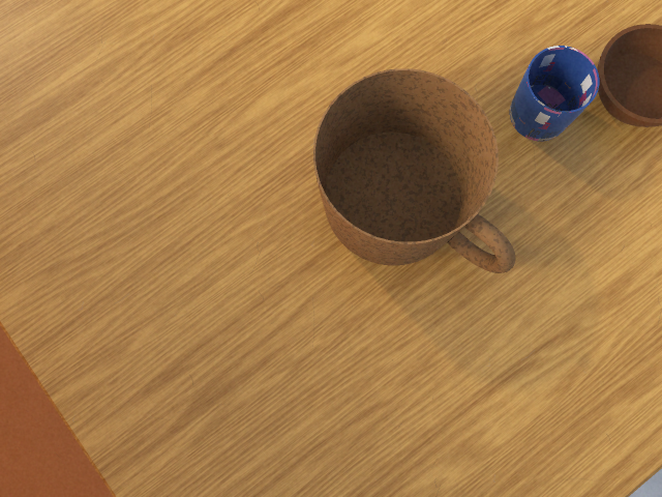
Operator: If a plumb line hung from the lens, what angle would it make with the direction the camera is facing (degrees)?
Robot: 13
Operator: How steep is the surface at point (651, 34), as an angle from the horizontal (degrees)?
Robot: 79
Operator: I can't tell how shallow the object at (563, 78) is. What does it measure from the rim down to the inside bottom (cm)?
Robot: 5
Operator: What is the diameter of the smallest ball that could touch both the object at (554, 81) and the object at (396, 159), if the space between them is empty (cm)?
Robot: 4
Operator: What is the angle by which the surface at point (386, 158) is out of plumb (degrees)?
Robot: 90
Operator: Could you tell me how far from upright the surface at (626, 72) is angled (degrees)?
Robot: 90
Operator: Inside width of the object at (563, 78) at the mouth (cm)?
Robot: 4
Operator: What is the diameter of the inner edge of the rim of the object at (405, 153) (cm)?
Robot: 9
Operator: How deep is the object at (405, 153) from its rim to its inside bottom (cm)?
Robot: 7
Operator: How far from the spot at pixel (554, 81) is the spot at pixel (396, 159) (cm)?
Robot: 11
